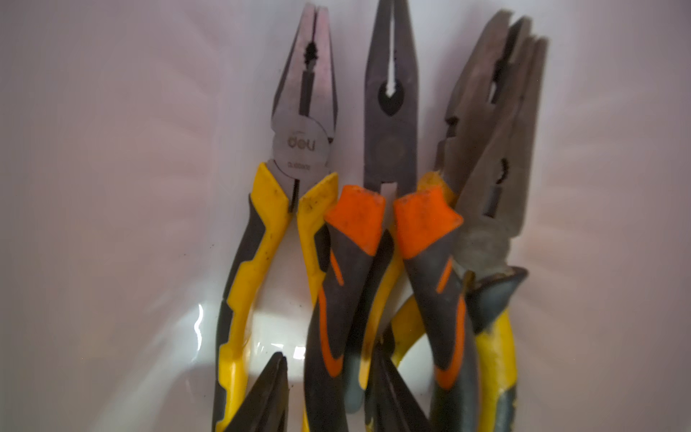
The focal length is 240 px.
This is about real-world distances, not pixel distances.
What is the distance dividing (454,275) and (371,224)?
0.029m

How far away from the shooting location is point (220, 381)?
0.101 metres

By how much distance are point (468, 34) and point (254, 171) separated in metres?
0.102

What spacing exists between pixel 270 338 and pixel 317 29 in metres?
0.122

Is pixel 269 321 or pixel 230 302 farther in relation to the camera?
pixel 269 321

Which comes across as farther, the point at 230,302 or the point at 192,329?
the point at 192,329

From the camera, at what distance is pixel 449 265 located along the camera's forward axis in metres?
0.073

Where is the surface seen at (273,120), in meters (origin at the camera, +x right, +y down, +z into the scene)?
(-0.023, -0.035, 0.087)

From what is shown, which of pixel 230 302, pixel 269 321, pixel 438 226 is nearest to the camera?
pixel 438 226

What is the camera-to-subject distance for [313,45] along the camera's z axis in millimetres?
86

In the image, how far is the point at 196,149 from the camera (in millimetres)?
102

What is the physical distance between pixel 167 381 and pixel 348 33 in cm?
17.1

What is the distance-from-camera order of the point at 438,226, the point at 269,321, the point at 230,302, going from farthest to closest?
the point at 269,321 > the point at 230,302 > the point at 438,226

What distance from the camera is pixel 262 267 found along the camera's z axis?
9.3cm

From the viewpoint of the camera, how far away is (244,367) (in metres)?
0.107

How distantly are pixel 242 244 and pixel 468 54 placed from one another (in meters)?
0.115

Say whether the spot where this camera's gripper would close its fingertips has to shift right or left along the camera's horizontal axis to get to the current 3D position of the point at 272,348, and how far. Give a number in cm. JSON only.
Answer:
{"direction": "left", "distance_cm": 3.2}

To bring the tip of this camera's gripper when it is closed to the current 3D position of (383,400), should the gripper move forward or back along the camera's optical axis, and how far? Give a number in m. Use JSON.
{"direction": "back", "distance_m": 0.021}

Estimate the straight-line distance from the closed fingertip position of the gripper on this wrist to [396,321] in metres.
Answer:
0.028

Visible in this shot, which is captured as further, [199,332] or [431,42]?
[199,332]

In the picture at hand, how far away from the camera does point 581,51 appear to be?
0.101 meters

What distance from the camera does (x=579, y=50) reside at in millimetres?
101

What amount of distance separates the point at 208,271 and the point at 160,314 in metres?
0.031

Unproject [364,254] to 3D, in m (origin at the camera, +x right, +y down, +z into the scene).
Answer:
(0.009, 0.009, 0.078)

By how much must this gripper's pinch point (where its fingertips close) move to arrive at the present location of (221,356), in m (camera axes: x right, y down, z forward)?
(-0.047, 0.000, 0.004)

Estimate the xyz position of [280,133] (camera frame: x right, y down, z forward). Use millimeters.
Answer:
(-21, -31, 88)

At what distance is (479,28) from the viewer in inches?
3.80
